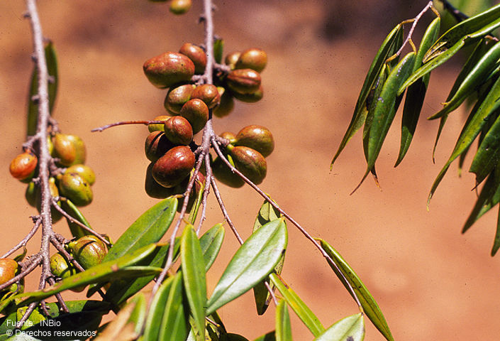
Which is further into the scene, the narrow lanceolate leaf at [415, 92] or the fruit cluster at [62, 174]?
The fruit cluster
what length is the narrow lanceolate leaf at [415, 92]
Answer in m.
0.046 m
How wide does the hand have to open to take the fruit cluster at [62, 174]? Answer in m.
0.032 m
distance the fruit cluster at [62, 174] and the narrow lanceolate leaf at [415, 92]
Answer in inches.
5.2 in
